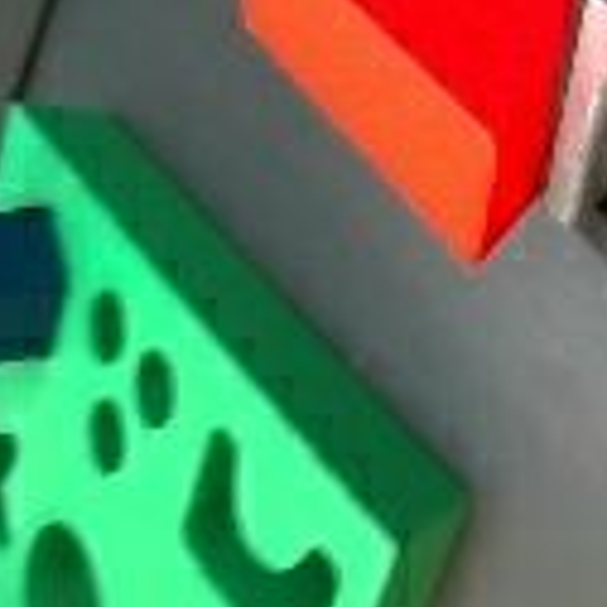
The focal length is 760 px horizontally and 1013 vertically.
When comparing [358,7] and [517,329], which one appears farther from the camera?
[517,329]

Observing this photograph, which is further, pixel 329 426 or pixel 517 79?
pixel 329 426

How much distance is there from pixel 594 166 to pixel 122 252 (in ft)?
0.709

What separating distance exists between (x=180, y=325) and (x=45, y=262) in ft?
0.238

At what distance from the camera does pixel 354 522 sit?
23.5cm

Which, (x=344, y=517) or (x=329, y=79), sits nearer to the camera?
(x=329, y=79)

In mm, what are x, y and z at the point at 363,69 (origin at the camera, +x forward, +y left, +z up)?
(126, -10, 30)

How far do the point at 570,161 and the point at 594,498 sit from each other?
14.6cm

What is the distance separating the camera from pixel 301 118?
0.303m

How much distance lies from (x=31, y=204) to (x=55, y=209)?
0.057ft

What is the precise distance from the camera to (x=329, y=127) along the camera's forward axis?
0.294m

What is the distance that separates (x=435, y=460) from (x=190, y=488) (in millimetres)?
87

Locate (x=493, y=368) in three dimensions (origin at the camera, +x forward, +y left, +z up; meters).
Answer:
(0.256, -0.065, -0.017)

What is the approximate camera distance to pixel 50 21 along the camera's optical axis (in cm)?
40.6

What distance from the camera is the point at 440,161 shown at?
0.390 feet

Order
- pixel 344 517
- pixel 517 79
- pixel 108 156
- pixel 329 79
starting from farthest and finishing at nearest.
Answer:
pixel 108 156 > pixel 344 517 > pixel 329 79 > pixel 517 79

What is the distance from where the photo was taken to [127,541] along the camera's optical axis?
0.302 metres

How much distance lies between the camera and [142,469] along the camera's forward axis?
0.295 meters

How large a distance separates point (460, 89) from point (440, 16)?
1.3 centimetres

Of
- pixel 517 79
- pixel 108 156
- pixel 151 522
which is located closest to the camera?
pixel 517 79

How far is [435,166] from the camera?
12.1 centimetres

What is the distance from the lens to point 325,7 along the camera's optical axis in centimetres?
12.8

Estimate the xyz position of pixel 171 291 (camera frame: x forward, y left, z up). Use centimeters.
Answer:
(28.1, 4.7, 0.4)
